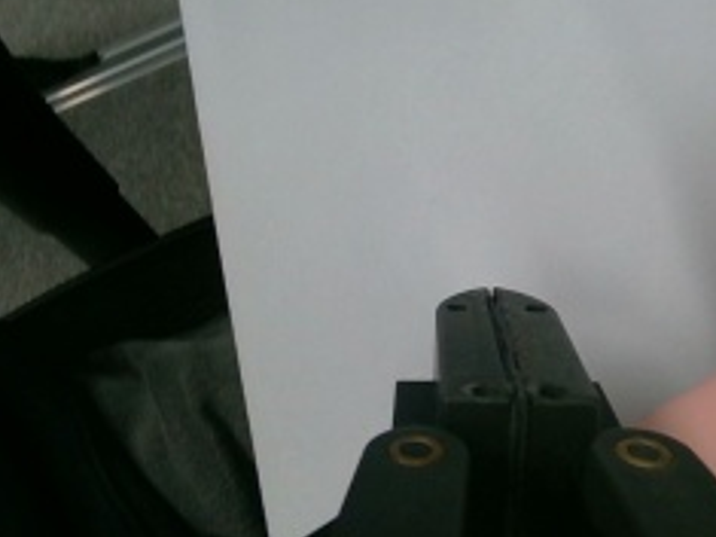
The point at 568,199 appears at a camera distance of 142 mm.
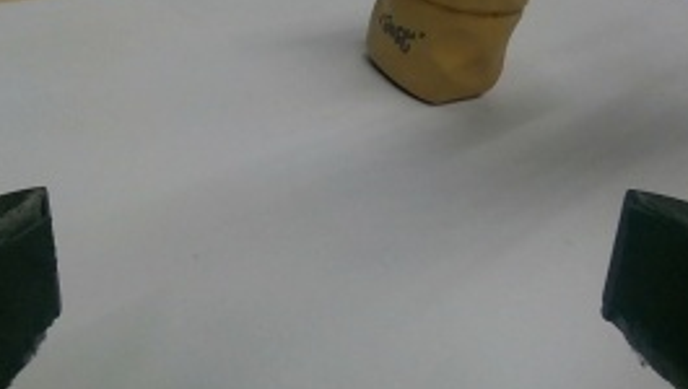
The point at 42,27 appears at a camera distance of 325 mm.
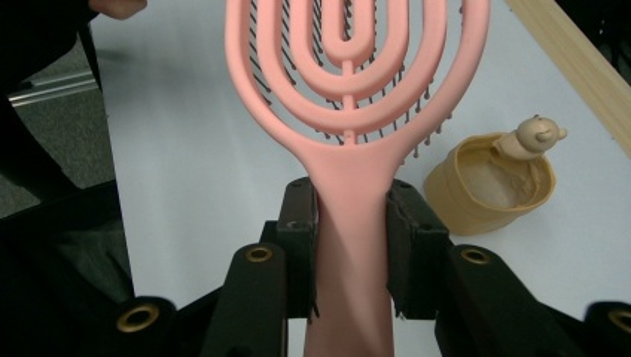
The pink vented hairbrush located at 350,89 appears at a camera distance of 92 mm.
